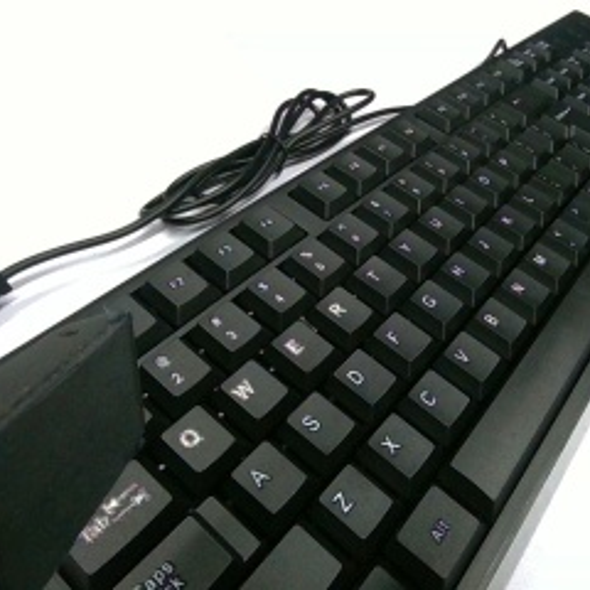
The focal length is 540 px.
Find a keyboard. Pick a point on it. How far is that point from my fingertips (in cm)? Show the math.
Where the fingertips would meet: pixel (397, 330), depth ≈ 11.4 cm
Keyboard: pixel (382, 325), depth ≈ 16.2 cm
Forward = object depth - fingertip depth = 16.2 - 11.4 = 4.8 cm
Right of the fingertips ≈ 0.0 cm
Down from the fingertips ≈ 0.2 cm
Distance = √(forward² + right² + down²) = √(4.8² + 0.0² + 0.2²) = 4.8 cm
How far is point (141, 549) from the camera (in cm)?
11.5
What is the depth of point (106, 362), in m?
0.079
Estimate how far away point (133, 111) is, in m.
0.249
